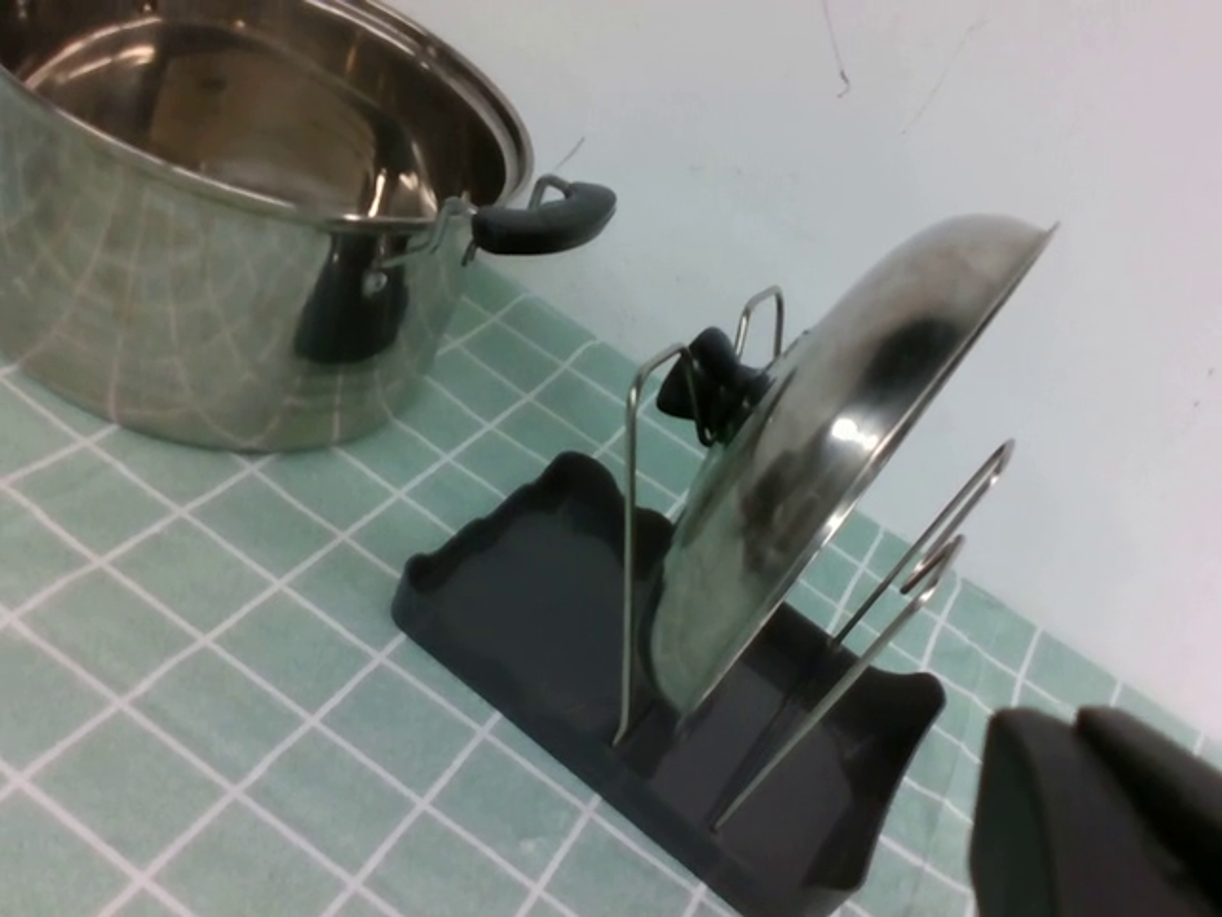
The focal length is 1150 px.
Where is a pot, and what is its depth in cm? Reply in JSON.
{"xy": [358, 186], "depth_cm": 59.3}
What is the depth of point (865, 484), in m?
0.31
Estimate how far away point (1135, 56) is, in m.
0.48
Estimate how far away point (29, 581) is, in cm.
39.7
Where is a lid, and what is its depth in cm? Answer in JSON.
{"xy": [850, 386], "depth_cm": 32.4}
